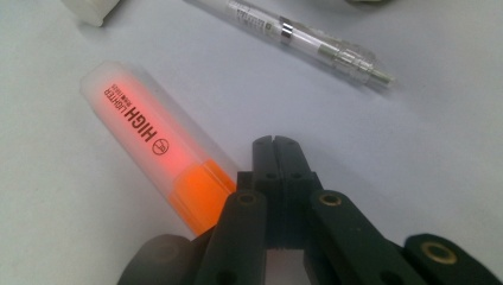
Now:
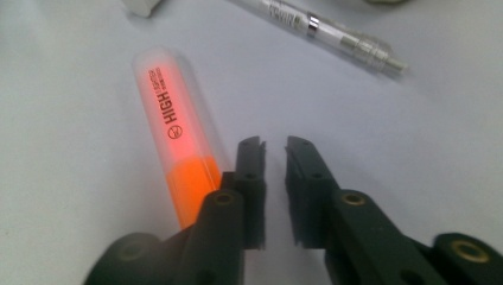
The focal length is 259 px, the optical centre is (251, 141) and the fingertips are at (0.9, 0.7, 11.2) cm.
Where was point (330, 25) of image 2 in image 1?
[306, 32]
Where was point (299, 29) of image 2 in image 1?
[271, 36]
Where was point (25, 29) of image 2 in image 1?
out of view
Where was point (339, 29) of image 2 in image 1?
[317, 36]
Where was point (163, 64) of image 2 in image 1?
[121, 81]
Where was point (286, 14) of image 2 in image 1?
[256, 20]
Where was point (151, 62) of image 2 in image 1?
[105, 81]
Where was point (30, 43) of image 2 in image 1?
out of view
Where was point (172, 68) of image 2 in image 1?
[134, 83]
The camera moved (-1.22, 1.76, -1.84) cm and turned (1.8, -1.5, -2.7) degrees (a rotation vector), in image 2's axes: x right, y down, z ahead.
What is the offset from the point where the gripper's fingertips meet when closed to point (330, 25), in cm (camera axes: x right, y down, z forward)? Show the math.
In image 1: (306, 32)
Lens distortion: small
Corrected for the turn = (306, 32) rotated by (-1.8, 1.5, 2.7) degrees = (317, 44)
Disparity in y = 44 - 25 = 19 px
Pixels from centre = 44 - 141 = -97 px
Depth = (focal length * move down - pixels from centre * move ahead) / disparity = (259 * 1.76 - (-97) * (-1.84)) / 19 = (455.84 - 178.48) / 19 = 277.36 / 19 = 14.6 cm
Right of the camera = (x - centre x) * depth / focal length = (330 - 251) * 14.6 / 259 = 4.5 cm
Down from the camera = (y - centre y) * depth / focal length = (25 - 141) * 14.6 / 259 = -6.5 cm
Offset = (right, down, depth) - fingertips = (4.5, -6.5, 14.6) - (0.9, 0.7, 11.2) = (3.6, -7.2, 3.4) cm
Between the fingers? no
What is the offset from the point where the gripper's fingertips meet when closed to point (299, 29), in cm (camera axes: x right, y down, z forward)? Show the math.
In image 1: (271, 36)
Lens distortion: small
Corrected for the turn = (271, 36) rotated by (-1.8, 1.5, 2.7) degrees = (282, 46)
Disparity in x = 282 - 299 = -17 px
Pixels from centre = 282 - 251 = 31 px
Depth = (focal length * move right - pixels from centre * move ahead) / disparity = (259 * (-1.22) - 31 * (-1.84)) / (-17) = (-315.98 - (-57.04)) / (-17) = -258.94 / (-17) = 15.2 cm
Right of the camera ~ 2.9 cm
Down from the camera ~ -6.7 cm
Offset = (right, down, depth) - fingertips = (2.9, -6.7, 15.2) - (0.9, 0.7, 11.2) = (2.0, -7.4, 4.0) cm
Between the fingers? no
